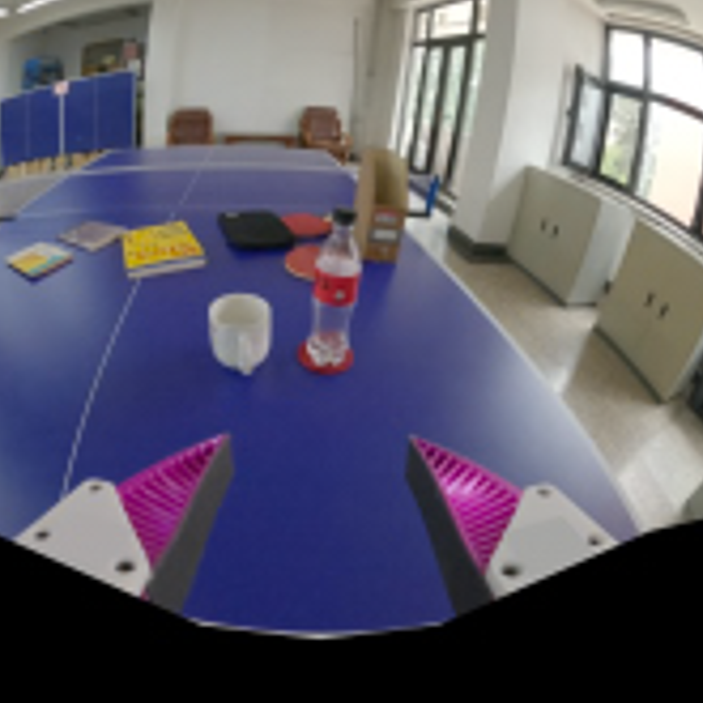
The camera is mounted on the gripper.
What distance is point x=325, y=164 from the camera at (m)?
roughly 1.915 meters

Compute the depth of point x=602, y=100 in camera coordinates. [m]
roughly 2.469 meters

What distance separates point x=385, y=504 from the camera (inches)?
roughly 16.1 inches

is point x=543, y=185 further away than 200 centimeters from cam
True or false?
true

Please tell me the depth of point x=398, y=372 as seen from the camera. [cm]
roughly 59.9 centimeters

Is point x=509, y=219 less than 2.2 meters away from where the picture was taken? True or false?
false

